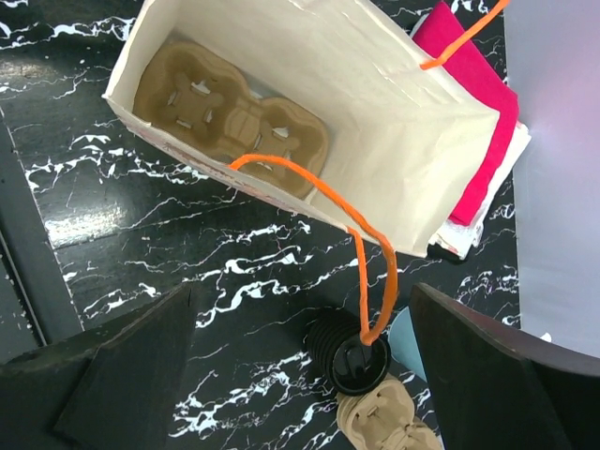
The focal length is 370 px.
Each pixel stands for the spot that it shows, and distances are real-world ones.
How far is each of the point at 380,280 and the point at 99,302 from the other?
38.2 centimetres

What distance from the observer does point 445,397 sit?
106 millimetres

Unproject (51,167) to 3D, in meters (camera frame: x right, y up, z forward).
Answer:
(-0.259, 0.063, 0.373)

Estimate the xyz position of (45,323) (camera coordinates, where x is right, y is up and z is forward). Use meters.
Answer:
(-0.281, -0.103, 0.395)

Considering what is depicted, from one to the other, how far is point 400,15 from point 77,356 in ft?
1.90

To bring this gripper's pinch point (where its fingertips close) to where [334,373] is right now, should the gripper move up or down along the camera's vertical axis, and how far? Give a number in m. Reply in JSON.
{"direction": "down", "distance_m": 0.159}

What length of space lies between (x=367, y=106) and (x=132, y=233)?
0.950 ft

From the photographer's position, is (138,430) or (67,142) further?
(67,142)

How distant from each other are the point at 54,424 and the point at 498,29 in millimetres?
731

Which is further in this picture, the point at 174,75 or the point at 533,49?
the point at 533,49

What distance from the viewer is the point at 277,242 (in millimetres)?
488

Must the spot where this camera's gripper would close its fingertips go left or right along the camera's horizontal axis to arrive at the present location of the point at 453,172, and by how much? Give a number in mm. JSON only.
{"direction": "right", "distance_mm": 108}

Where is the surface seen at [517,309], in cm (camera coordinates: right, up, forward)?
(42.3, -16.0, 72.1)

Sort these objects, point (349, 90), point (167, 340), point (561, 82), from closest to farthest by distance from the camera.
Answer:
point (167, 340), point (349, 90), point (561, 82)

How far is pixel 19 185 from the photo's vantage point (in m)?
0.37

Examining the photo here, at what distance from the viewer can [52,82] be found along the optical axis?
1.189 feet

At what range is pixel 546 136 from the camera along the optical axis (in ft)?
1.92

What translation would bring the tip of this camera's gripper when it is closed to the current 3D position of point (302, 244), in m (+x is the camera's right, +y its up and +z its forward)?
(0.000, -0.001, 0.354)

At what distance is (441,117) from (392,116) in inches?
2.27

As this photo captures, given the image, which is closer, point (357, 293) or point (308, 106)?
point (308, 106)

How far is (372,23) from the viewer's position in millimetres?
223

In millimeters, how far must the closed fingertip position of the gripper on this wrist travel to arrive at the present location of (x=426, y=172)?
176

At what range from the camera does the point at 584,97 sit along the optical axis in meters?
0.52

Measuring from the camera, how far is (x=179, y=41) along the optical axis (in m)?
0.37

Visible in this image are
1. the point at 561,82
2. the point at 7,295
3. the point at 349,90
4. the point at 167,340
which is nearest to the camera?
the point at 167,340

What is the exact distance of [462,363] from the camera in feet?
0.31

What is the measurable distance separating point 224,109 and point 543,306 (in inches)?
25.96
